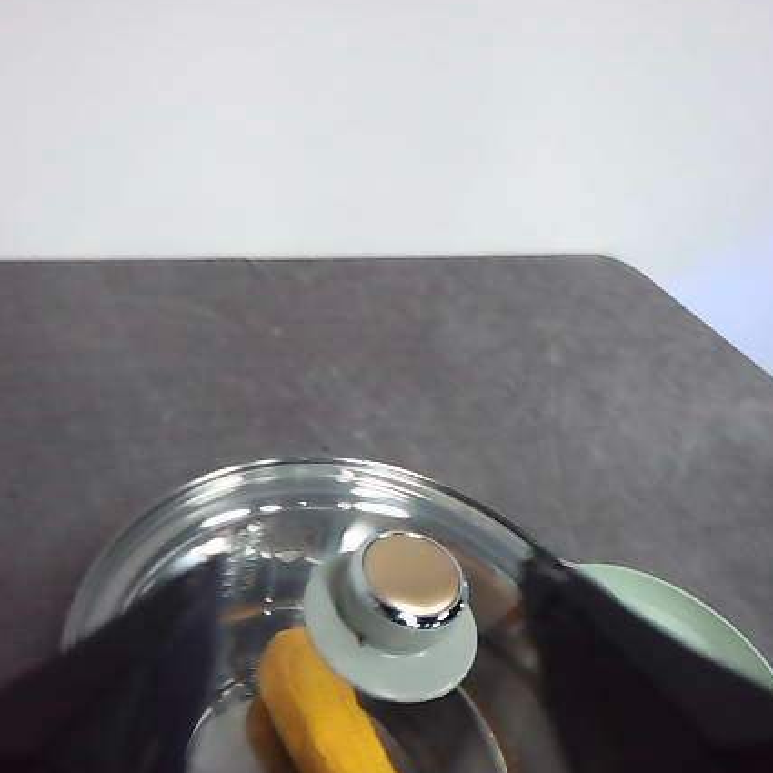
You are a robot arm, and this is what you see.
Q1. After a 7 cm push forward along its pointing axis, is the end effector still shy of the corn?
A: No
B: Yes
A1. B

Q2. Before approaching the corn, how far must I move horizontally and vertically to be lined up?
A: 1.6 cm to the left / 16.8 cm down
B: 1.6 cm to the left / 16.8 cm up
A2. A

